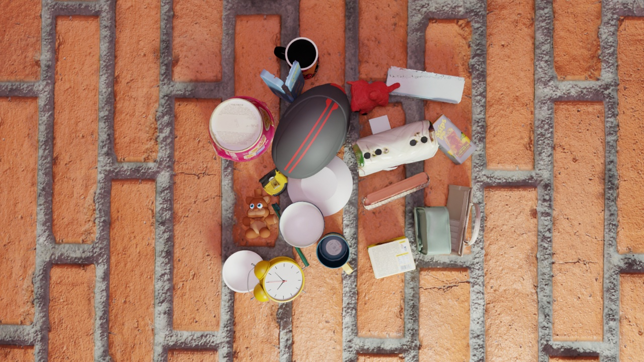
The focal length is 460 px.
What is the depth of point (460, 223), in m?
1.080
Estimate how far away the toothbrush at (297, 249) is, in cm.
121.8
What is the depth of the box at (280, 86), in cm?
112.8
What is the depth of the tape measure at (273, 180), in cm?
121.1
